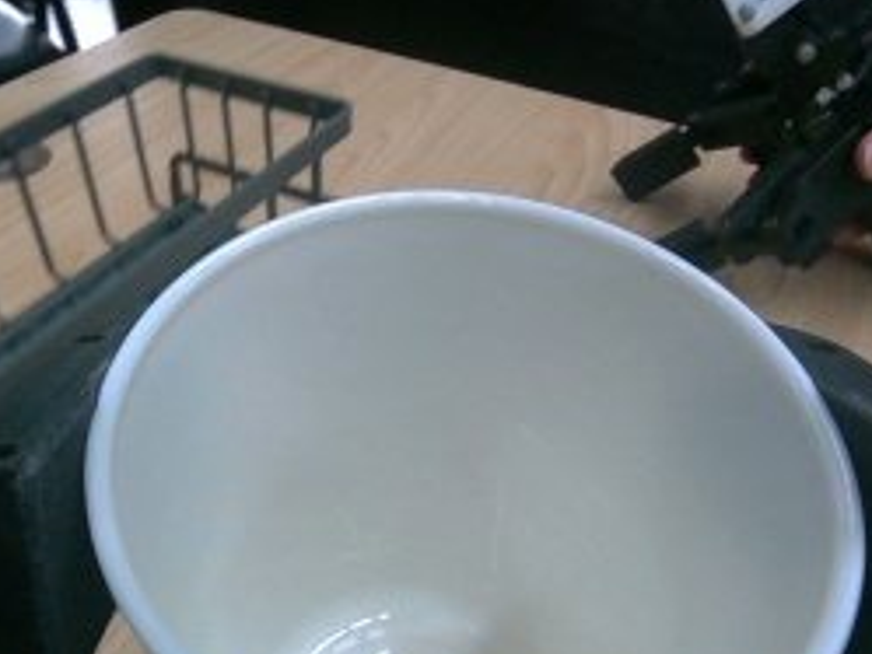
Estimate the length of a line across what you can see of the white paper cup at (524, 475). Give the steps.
Physical size ~ 7.2 cm
Endpoints: (85, 475), (852, 475)
Apparent size = 852 - 85 = 767 px
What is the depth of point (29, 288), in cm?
35.4
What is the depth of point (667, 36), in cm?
120.8
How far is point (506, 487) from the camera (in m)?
0.115
